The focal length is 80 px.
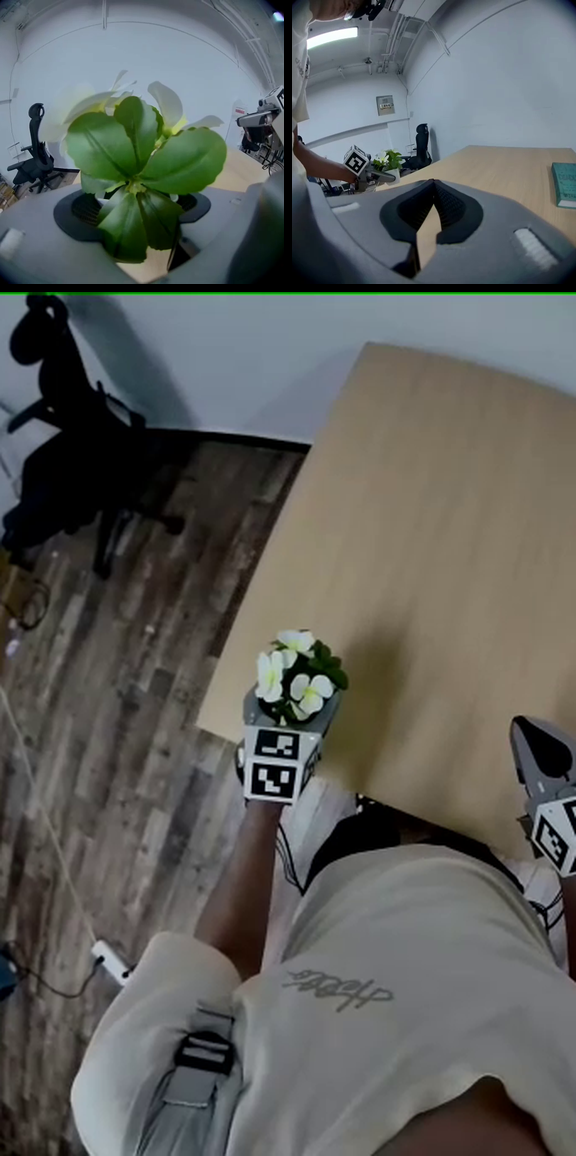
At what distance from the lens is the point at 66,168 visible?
1039 millimetres

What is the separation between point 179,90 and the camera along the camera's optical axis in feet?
2.90

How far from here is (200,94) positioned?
0.95 m

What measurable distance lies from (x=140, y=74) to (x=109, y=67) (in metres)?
0.33

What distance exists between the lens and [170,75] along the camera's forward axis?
793 millimetres

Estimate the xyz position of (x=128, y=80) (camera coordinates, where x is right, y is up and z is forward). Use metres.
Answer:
(-0.130, 0.643, 0.751)

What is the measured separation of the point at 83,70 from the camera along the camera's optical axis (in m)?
0.59

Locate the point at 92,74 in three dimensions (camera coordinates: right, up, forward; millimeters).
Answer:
(-496, 716, 638)

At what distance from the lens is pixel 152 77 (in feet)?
2.54

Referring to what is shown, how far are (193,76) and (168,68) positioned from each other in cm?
36.7

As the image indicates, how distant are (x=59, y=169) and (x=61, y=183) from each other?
31.9cm

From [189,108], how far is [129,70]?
0.86 metres

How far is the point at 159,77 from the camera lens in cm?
78.7

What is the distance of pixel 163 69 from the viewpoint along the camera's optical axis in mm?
755

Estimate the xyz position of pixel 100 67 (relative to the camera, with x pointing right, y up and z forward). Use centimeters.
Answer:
(-41.5, 78.0, 62.6)

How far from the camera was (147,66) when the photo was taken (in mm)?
716
